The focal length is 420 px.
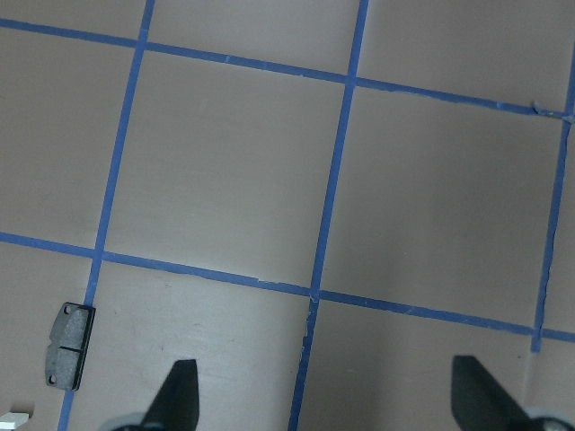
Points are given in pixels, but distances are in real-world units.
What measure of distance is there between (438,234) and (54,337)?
430 millimetres

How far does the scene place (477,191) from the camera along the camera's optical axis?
45.9 cm

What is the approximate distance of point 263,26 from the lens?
0.472 metres

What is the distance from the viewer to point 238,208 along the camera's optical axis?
45.9 cm

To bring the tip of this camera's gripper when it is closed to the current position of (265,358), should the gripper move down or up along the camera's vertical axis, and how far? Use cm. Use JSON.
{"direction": "down", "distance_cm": 9.5}

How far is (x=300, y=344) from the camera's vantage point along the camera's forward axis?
44.8cm

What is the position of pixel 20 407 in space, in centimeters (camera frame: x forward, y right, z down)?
(44.5, -29.0, 20.5)

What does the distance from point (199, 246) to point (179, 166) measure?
0.092m

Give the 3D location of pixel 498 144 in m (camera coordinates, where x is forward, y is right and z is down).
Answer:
(0.462, 0.231, -0.081)

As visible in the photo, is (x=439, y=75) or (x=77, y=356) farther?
(x=439, y=75)

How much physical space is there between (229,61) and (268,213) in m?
0.177

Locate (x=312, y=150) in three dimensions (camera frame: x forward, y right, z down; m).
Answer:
(0.463, 0.025, -0.074)

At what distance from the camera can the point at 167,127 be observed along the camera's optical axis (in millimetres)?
465

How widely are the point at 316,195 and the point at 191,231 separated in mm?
143

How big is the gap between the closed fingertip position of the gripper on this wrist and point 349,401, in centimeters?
32.1

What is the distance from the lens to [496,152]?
18.17 inches

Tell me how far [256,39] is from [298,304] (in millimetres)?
301

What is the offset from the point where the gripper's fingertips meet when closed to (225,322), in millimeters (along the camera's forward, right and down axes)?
(290, -82, 57)

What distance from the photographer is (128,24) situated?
47.3 centimetres

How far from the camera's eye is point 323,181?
46.0 cm

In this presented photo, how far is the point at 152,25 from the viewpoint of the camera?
473 millimetres

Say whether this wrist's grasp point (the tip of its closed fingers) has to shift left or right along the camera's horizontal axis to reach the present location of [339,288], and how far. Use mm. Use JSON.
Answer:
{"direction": "right", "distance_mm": 41}

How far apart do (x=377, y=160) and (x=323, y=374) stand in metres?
0.240
